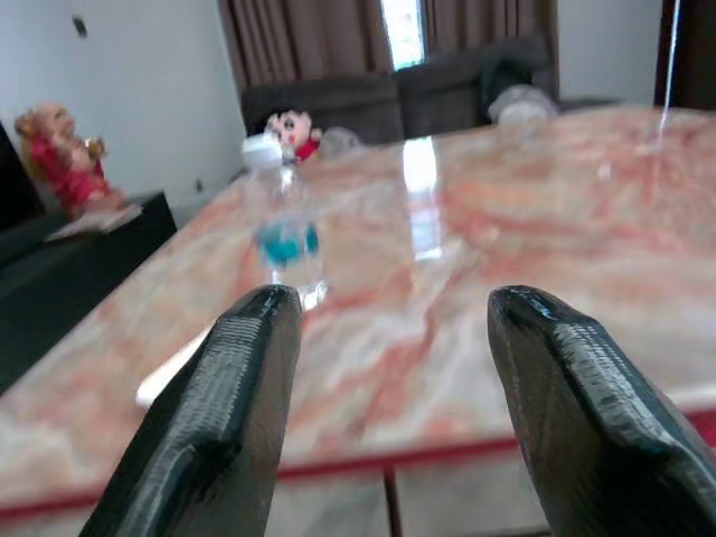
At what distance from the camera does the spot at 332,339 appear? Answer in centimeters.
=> The spot at 332,339 sits 34.2cm from the camera.
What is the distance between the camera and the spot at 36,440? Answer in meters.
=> In camera coordinates, the spot at 36,440 has a depth of 0.301m.
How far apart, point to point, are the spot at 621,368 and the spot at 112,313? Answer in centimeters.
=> A string stretched from the spot at 621,368 to the spot at 112,313 would measure 49.6cm.
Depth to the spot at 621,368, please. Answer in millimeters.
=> The spot at 621,368 appears at a camera distance of 62mm.
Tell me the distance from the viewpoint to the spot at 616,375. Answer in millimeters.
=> From the lens, the spot at 616,375 is about 61mm away.
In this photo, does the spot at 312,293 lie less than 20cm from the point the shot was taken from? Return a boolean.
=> False
